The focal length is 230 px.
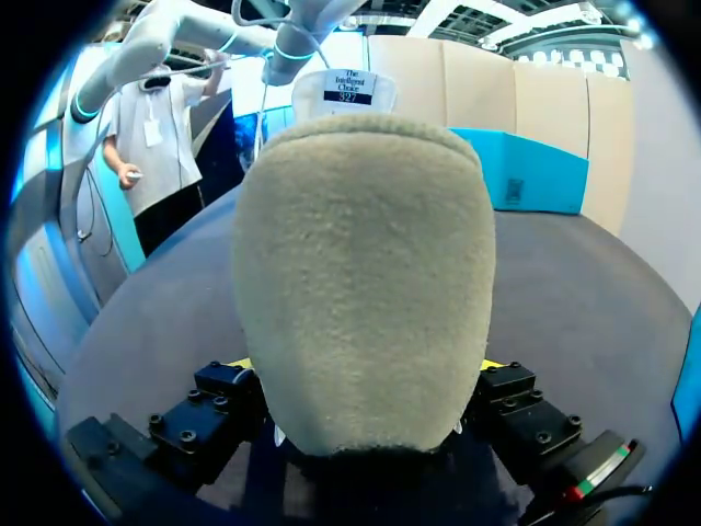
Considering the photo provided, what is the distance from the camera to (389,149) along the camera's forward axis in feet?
0.145

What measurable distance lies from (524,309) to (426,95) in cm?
205.4

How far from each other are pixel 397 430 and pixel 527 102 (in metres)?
2.594

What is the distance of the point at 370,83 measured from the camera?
0.394 feet

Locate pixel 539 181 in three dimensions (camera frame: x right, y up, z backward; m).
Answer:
(0.327, 0.167, -0.322)

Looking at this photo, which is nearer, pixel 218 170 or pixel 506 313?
pixel 506 313

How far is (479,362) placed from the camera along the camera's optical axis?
0.188 feet

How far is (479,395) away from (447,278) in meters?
0.051

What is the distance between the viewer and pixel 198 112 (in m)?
1.184

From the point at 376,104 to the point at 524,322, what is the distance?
0.194 m

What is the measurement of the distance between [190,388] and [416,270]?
16.3 cm

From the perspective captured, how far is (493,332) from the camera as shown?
143 millimetres

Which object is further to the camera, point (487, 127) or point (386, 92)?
point (487, 127)

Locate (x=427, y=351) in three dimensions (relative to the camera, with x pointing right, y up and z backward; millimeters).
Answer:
(15, -19, -51)

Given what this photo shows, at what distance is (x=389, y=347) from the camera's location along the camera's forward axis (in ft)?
0.163

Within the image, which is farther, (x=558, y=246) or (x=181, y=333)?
(x=558, y=246)

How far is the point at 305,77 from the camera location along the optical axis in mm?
111

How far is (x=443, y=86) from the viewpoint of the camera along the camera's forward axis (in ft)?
4.715

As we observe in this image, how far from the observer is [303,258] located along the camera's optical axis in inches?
1.86

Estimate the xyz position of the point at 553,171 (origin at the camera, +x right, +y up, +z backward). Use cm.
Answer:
(36.8, 19.3, -31.0)

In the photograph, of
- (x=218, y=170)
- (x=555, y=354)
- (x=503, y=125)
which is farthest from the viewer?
(x=503, y=125)

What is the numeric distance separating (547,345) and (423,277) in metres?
0.151

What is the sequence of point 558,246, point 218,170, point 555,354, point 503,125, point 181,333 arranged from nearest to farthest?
point 555,354 < point 181,333 < point 558,246 < point 218,170 < point 503,125
